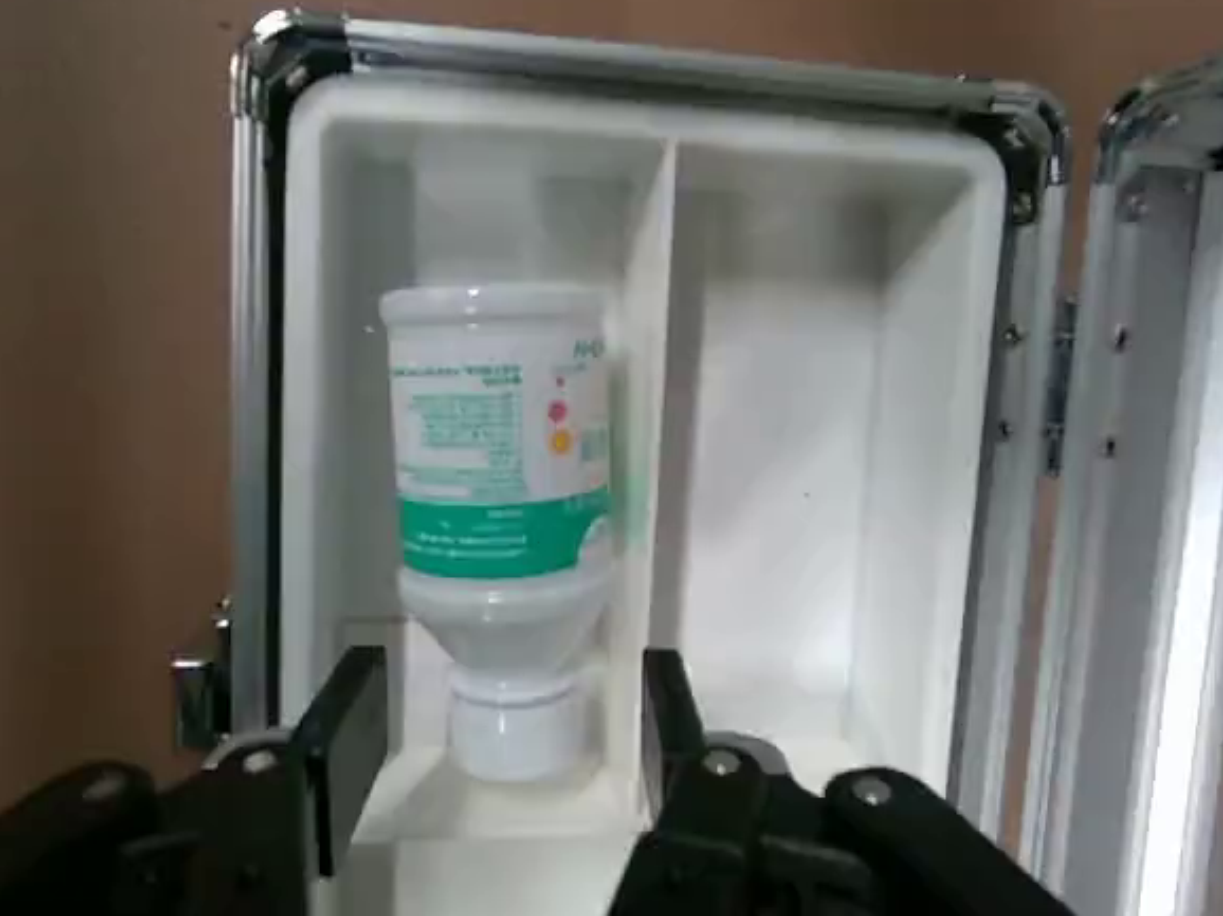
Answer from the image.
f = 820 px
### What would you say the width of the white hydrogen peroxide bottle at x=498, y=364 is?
3.9 centimetres

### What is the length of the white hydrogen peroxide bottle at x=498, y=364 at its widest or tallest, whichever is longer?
9.7 centimetres

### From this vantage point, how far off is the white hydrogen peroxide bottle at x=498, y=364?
14.9 centimetres

